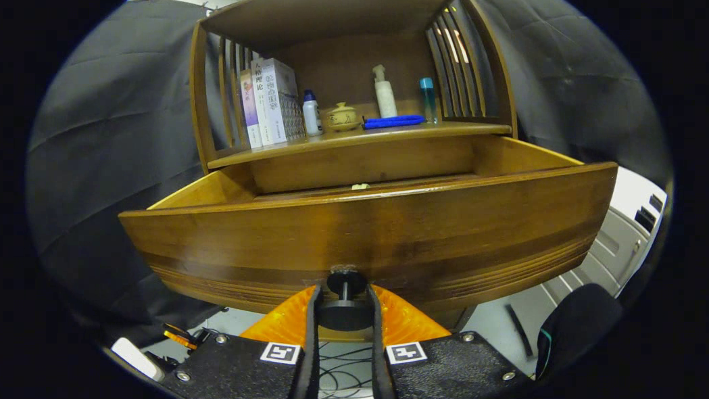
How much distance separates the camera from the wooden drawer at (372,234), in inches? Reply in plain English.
The depth of the wooden drawer at (372,234) is 5.1 in.

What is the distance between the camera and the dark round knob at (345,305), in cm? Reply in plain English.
In this image, the depth of the dark round knob at (345,305) is roughly 11.1 cm.

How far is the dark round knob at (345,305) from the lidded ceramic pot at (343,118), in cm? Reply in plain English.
The 3D distance between the dark round knob at (345,305) and the lidded ceramic pot at (343,118) comes to 50.0 cm.

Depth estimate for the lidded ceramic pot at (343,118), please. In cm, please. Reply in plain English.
The distance from the camera to the lidded ceramic pot at (343,118) is 51.2 cm.

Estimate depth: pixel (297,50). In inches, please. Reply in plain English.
The distance from the camera to pixel (297,50) is 20.9 in.

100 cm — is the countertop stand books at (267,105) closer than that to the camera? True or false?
True

